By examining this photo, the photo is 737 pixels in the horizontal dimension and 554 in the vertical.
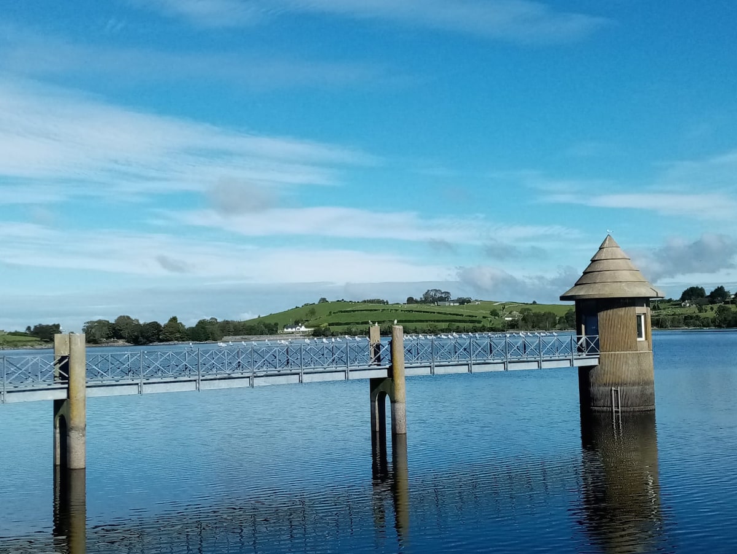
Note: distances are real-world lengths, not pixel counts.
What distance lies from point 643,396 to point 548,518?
2168cm

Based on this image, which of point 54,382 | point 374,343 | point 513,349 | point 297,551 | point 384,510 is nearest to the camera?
point 297,551

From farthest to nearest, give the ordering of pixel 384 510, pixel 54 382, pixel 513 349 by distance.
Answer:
pixel 513 349, pixel 54 382, pixel 384 510

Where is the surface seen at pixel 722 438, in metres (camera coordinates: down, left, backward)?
(7.98, -17.46, -40.25)

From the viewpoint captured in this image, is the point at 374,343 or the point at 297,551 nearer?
the point at 297,551

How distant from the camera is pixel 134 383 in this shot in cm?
3522

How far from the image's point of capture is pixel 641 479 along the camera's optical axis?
3186 cm

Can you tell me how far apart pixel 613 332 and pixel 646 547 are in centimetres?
2438

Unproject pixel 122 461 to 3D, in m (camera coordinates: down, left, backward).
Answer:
(8.80, 11.73, -38.94)

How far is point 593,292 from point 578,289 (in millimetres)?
1227

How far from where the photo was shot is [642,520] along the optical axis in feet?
85.6

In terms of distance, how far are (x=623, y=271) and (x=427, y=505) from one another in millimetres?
23240

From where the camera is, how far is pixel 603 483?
3175cm

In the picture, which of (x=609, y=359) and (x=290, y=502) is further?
(x=609, y=359)

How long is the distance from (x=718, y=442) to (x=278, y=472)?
69.3 feet

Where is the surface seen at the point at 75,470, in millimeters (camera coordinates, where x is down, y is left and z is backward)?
(7787, 11822, -32906)

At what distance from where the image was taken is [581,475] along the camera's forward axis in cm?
3312

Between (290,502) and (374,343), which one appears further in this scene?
(374,343)

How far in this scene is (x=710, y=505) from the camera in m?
27.7

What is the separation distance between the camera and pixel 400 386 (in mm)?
39281

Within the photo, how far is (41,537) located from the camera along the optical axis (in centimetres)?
2619

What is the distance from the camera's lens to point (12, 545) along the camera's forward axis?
25.2 meters

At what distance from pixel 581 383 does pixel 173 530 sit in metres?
28.8
